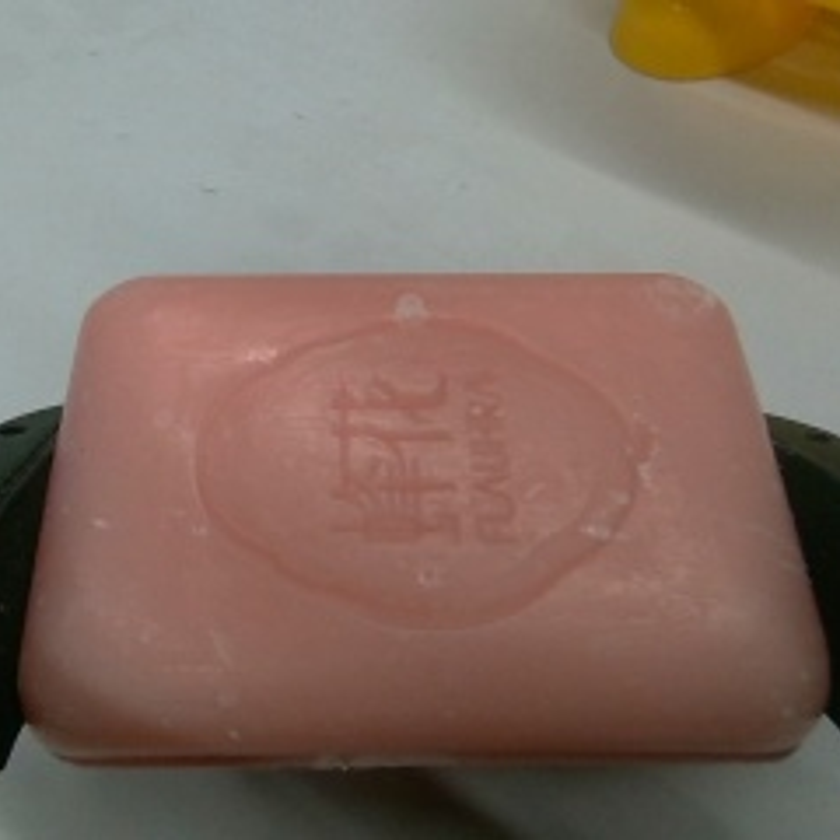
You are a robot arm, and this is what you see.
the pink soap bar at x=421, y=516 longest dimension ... 7.1 cm
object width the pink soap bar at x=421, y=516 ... 4.8 cm
